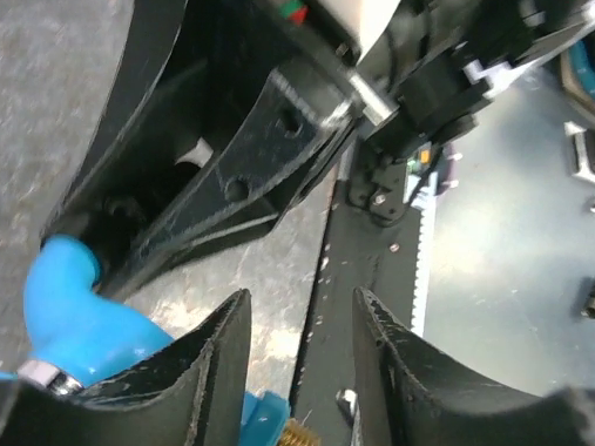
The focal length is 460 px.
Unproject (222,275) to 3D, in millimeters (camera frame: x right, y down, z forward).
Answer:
(-66, 46, 404)

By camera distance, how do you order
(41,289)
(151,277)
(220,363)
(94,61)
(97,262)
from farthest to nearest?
1. (94,61)
2. (151,277)
3. (97,262)
4. (41,289)
5. (220,363)

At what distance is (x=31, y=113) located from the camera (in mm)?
377

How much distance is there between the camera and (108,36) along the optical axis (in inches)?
16.90

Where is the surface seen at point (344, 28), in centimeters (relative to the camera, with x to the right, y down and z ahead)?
(1.3, -5.3, 12.7)

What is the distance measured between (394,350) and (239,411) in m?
0.047

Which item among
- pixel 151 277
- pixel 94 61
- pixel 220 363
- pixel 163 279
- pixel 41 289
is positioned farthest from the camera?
pixel 94 61

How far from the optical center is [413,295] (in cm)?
48.7

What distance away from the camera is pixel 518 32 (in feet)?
0.696

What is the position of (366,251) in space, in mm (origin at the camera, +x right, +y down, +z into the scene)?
(72, 30, 478)

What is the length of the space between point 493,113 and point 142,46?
0.615 metres

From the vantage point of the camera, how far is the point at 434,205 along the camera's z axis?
0.546m

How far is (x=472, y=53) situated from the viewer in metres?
0.237

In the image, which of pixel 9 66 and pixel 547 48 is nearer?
pixel 547 48

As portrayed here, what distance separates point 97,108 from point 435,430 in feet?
1.367

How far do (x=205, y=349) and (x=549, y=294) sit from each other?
60.8cm

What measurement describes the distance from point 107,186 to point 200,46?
0.195 feet

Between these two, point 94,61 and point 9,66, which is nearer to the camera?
point 9,66

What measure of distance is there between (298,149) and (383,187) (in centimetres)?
38.5

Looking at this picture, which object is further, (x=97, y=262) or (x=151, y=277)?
(x=151, y=277)

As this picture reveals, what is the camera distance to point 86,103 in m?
0.400

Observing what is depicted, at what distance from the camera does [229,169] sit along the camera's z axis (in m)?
0.144

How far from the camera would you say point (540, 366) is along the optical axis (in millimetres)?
538
